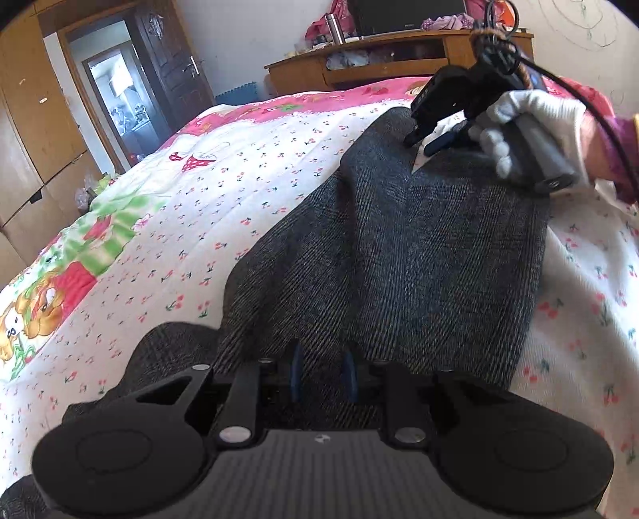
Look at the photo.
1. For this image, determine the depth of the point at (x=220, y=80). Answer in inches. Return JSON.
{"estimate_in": 78.5}
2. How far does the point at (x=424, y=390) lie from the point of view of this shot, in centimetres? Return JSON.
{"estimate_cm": 8.4}
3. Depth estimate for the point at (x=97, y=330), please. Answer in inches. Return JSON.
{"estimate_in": 9.9}
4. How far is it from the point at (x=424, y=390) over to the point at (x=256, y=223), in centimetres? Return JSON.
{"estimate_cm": 26.7}
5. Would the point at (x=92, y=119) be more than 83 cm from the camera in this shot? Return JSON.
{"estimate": true}
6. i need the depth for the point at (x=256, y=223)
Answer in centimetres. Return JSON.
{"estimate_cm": 31.2}
